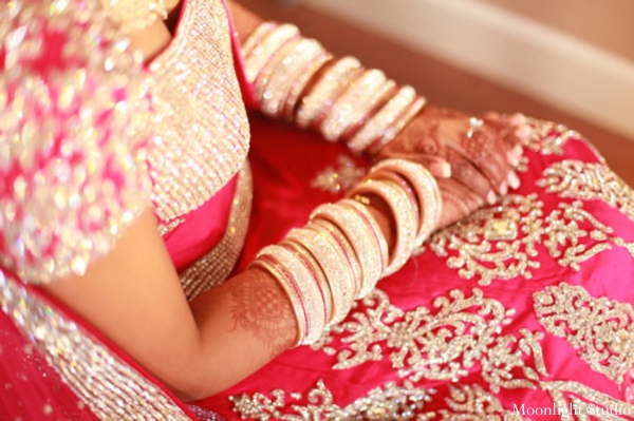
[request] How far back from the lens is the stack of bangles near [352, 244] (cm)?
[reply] 78.1 centimeters.
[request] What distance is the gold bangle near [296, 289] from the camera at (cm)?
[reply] 75.3 centimeters.
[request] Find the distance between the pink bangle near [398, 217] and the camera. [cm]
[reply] 81.0 centimeters.
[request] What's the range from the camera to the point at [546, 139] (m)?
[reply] 0.911 meters.
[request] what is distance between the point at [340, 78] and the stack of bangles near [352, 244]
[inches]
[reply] 7.1 inches.
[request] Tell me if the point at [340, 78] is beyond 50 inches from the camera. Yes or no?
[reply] No.
